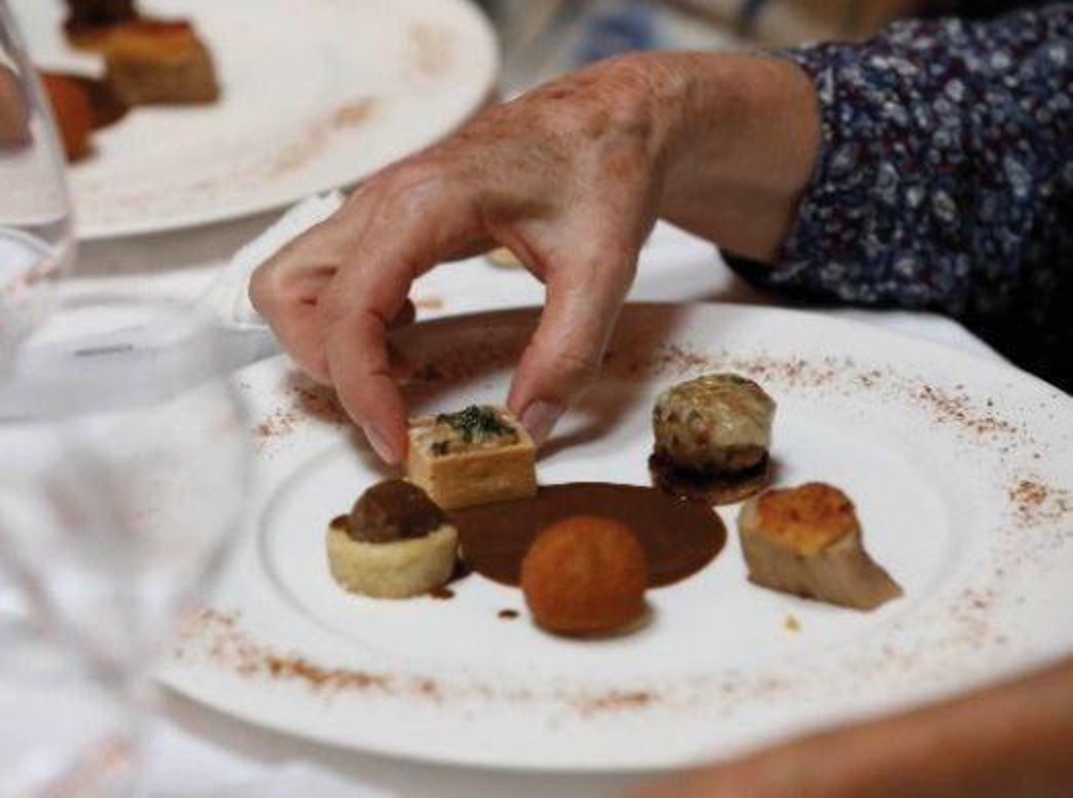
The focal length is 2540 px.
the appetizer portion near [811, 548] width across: 1.3 inches
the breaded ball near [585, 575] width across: 1.4 inches
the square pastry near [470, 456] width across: 1.6 inches
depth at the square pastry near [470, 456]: 31.3 inches
